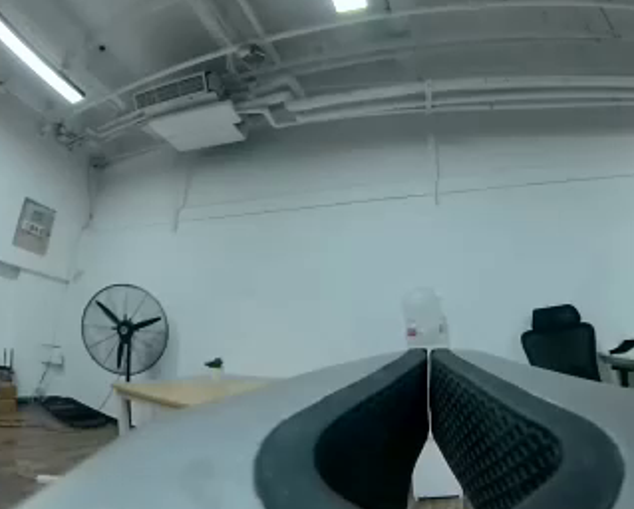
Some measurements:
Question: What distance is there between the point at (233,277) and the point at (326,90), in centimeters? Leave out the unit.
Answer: 180.9

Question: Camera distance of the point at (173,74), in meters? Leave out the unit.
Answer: 2.495

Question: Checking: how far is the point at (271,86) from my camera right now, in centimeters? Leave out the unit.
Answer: 231.1

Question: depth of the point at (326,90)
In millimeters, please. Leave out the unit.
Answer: 2463

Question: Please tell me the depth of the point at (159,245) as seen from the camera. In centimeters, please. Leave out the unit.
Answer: 314.2

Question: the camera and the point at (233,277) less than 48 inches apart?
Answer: no

